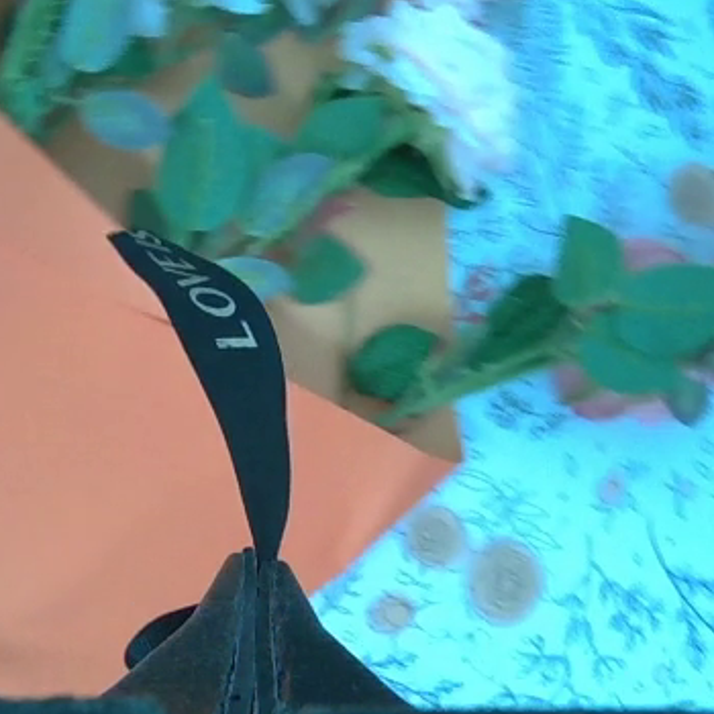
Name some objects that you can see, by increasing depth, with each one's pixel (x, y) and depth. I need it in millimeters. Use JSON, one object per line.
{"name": "white artificial flower", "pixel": [443, 64], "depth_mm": 282}
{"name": "pink artificial flower", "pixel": [572, 380], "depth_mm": 353}

